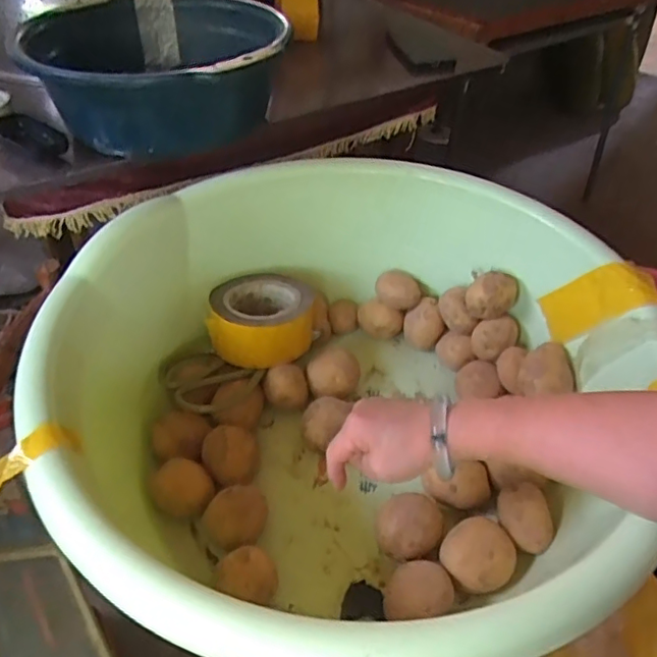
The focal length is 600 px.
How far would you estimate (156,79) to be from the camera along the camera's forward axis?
624 mm

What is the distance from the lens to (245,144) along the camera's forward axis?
0.827 m

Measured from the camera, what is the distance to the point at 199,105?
2.162 feet

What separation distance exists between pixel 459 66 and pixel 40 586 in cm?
109.2

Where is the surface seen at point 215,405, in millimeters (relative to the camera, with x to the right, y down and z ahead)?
(-131, 90, 701)

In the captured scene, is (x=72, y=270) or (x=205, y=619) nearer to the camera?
(x=205, y=619)

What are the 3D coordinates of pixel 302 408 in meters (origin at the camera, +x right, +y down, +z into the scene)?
(-0.032, 0.097, 0.726)

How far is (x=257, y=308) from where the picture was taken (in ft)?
2.514

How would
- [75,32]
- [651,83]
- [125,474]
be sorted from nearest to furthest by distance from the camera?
[125,474]
[75,32]
[651,83]

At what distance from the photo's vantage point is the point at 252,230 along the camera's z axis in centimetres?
79.9

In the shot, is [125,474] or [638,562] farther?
[125,474]

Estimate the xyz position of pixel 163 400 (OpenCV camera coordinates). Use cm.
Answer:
(-18.8, 8.2, 68.9)

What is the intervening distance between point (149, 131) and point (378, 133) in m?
0.437

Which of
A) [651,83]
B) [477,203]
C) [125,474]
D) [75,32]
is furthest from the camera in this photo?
[651,83]

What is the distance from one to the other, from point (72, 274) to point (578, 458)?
477mm

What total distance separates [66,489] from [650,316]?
510mm

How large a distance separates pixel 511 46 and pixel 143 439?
39.30 inches

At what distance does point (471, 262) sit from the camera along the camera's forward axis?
794 mm

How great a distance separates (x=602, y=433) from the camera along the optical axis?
0.404 m

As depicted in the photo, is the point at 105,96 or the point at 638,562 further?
the point at 105,96

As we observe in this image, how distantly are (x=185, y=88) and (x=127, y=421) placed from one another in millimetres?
355

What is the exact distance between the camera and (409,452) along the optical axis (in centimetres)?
46.6

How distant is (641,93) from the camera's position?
2129mm
